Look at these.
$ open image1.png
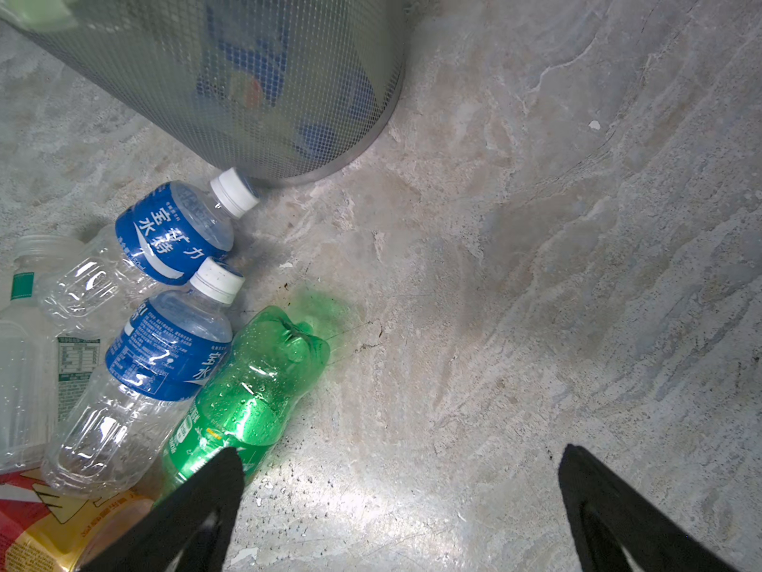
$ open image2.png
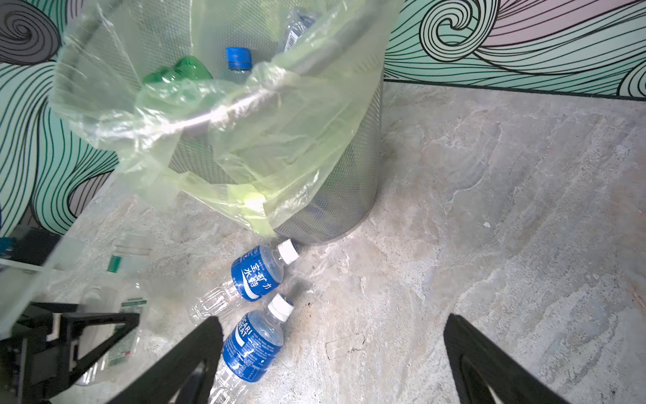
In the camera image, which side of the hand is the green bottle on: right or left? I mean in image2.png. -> left
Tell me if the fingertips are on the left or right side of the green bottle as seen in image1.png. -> right
